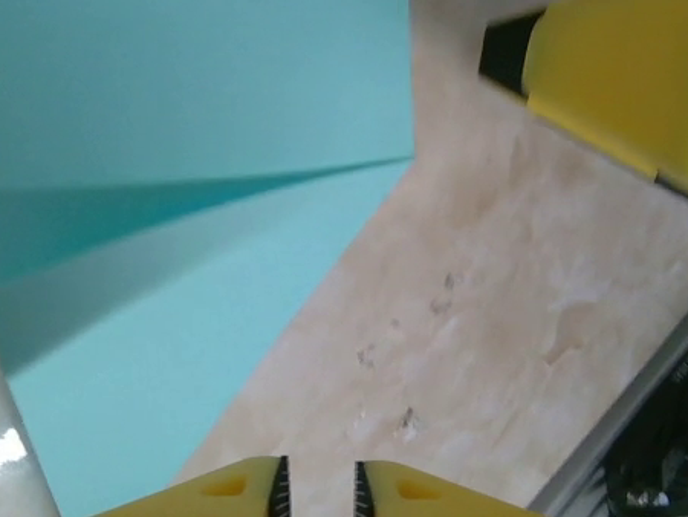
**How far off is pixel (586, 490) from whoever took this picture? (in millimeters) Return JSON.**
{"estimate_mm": 343}

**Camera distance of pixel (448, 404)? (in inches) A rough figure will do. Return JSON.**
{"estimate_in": 9}

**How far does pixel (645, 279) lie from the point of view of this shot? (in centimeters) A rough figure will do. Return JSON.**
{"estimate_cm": 34}

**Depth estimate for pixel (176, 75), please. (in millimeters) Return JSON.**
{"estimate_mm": 138}

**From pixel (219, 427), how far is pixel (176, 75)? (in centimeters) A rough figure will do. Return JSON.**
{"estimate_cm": 10}

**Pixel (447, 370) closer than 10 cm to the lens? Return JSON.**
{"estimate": false}

